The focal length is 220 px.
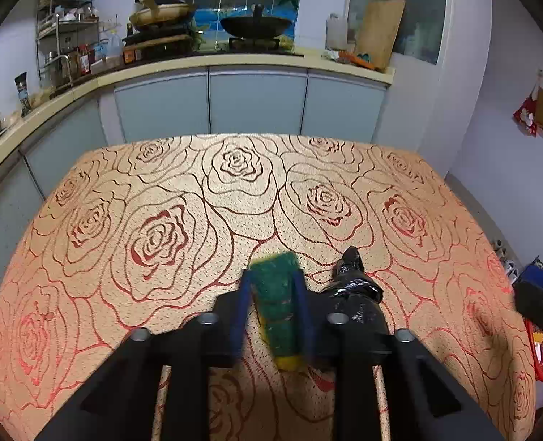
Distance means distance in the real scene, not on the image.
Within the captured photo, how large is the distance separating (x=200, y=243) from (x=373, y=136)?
40.25 inches

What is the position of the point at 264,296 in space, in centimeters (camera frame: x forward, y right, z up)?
(11.1, -0.3, -3.9)

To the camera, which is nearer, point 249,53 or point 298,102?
point 249,53

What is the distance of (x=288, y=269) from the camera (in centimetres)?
11.3

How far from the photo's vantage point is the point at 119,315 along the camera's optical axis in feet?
0.414

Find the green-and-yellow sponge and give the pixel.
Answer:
[277,300]

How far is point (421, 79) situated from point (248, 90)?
2.158ft

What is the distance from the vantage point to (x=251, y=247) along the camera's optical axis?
0.600ft

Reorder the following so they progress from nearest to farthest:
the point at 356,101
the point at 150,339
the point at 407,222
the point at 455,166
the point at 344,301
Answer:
the point at 150,339
the point at 344,301
the point at 407,222
the point at 356,101
the point at 455,166

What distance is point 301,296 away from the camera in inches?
3.68

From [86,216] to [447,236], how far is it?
0.424m

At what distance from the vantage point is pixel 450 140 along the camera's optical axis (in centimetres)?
67.2

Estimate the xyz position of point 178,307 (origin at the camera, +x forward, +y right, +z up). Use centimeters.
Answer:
(13.9, -6.6, -6.1)

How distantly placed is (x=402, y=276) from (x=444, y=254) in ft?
0.252

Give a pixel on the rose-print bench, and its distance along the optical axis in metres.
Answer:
[234, 199], 0.222 metres

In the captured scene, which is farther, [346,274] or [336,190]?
[336,190]

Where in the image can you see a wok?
[256, 24]

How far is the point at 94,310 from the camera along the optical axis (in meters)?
0.123

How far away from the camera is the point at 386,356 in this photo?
60mm

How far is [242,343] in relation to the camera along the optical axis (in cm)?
6.9
